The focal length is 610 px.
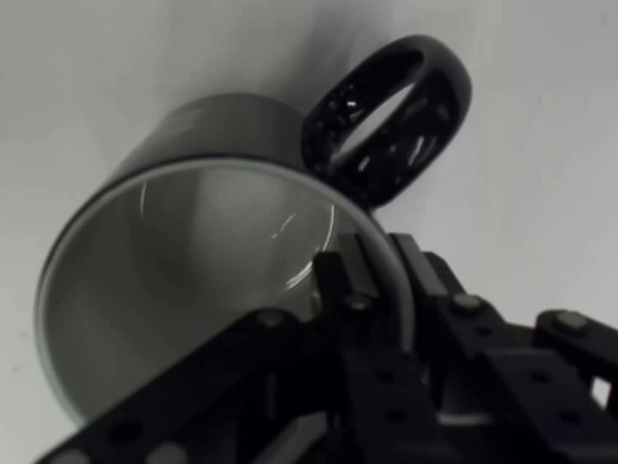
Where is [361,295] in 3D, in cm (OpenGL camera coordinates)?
(1.1, -1.4, -13.4)

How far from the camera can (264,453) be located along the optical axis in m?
0.119

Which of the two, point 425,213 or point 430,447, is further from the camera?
point 425,213

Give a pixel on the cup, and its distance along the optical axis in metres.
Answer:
(230, 126), 0.162 metres

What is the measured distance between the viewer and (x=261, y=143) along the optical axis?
0.145m

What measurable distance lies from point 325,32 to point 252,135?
0.237ft

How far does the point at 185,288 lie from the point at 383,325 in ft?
0.366

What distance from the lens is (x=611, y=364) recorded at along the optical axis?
0.115 m

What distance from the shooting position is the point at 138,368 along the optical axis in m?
0.171

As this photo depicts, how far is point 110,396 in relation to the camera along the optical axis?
0.154m

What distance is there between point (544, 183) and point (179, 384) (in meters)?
0.171

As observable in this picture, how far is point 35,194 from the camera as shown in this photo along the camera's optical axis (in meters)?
0.219

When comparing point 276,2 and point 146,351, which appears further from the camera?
point 276,2

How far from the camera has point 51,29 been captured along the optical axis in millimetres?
201

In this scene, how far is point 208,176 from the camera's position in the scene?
0.214 meters

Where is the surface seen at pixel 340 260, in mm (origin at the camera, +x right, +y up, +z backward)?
(8, -7, -158)

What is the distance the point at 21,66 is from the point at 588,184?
0.678 feet
